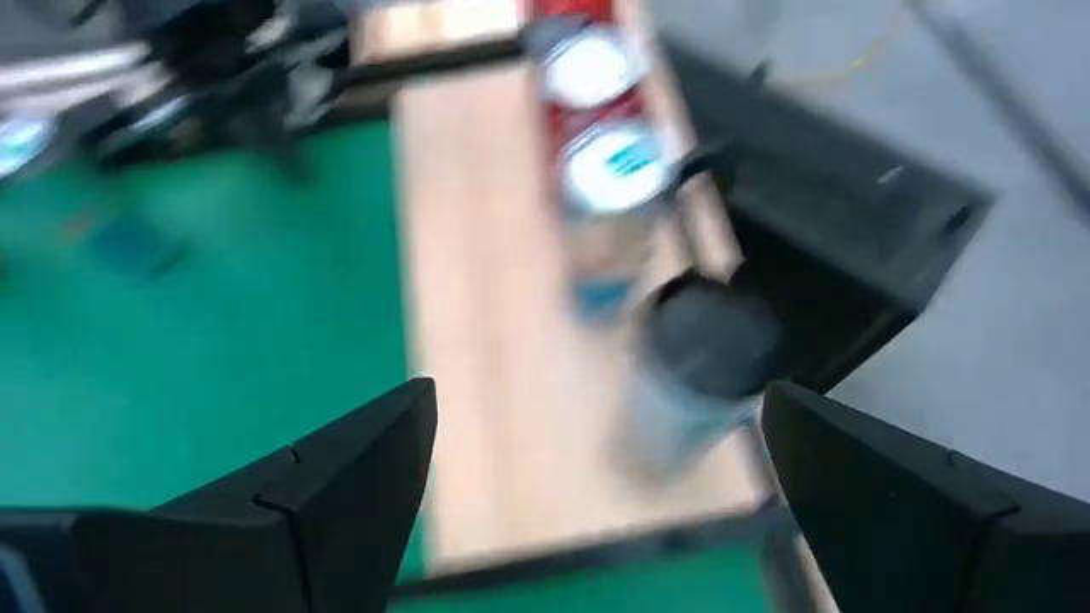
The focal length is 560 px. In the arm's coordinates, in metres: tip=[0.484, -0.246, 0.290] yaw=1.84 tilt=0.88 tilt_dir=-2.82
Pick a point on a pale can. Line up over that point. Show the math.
Pale can: pixel (702, 368)
Where the gripper would land: (593, 549)
Offset right in the picture ~ 0.038 m
Offset up in the picture ~ 0.041 m
Picture right, in the arm's axes = (cos(yaw), sin(yaw)) = (cos(1.84), sin(1.84)) = (-0.266, 0.964)
Picture up, in the arm's axes = (-sin(yaw), cos(yaw)) = (-0.964, -0.266)
Move = offset right * picture right + offset up * picture up = 0.038 * (-0.266, 0.964) + 0.041 * (-0.964, -0.266) = (-0.050, 0.026) m
Target = tip + move = (0.484, -0.246) + (-0.050, 0.026) = (0.434, -0.220) m
Length of the move = sqrt((-0.050)**2 + 0.026**2) = 0.056 m
Already lined up (within 0.02 m)? 0.056 >= 0.02, so no
